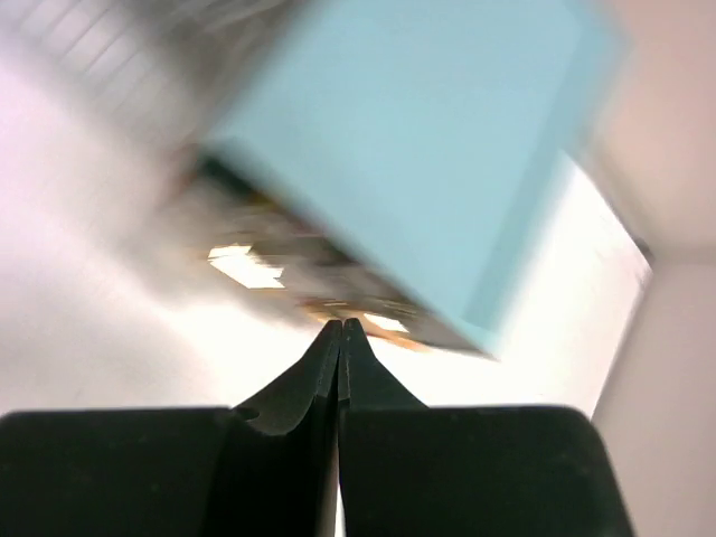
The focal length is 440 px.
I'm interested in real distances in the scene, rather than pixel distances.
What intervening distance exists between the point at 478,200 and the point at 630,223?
0.460m

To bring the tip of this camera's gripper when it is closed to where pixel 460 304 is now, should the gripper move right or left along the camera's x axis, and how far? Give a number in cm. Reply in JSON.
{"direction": "right", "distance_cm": 5.4}

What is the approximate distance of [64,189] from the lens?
0.262 metres

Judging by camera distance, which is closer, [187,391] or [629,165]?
[187,391]

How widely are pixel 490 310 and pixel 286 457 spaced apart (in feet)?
0.634

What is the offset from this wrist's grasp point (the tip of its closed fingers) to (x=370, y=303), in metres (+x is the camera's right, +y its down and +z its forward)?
(0.011, -0.003, 0.077)

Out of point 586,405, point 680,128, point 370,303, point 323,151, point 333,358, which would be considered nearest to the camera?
point 333,358

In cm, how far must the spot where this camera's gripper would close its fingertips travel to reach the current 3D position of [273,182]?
6.6

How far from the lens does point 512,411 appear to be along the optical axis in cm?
3.4

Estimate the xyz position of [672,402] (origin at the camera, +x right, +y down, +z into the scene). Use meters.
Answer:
(0.325, 0.135, 0.454)

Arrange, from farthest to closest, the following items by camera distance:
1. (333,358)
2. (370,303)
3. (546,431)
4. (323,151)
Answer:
(370,303) > (323,151) > (333,358) > (546,431)

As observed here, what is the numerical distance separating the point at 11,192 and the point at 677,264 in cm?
66.8

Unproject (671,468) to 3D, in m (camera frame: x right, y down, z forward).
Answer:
(0.299, 0.188, 0.419)

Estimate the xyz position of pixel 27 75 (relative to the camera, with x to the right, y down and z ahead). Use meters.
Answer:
(-0.196, -0.115, 0.257)

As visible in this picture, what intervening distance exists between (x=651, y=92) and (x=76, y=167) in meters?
0.499

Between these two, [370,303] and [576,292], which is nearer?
[370,303]

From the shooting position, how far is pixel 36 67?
0.259 meters

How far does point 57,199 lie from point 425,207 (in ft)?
0.714

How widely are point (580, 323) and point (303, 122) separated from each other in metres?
0.432

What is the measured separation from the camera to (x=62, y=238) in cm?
26.0

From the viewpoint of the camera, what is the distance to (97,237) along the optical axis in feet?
0.884

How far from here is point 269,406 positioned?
0.078 meters

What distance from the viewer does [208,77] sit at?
279 millimetres

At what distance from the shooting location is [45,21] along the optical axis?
0.863ft

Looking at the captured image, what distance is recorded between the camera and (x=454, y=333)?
0.707ft

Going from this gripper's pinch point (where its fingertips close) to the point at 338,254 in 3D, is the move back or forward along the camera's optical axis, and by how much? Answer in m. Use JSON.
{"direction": "forward", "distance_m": 0.042}

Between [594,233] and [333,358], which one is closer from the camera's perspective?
[333,358]
